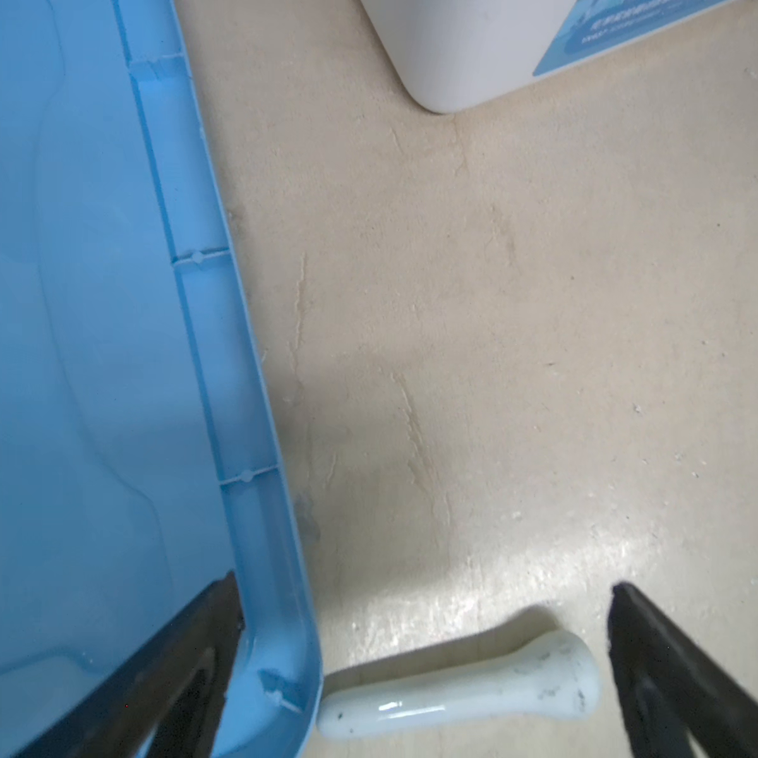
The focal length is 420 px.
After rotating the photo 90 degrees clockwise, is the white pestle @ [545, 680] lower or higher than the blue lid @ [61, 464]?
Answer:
lower
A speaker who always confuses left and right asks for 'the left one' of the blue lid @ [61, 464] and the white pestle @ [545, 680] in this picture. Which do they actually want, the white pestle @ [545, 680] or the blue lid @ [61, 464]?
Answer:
the white pestle
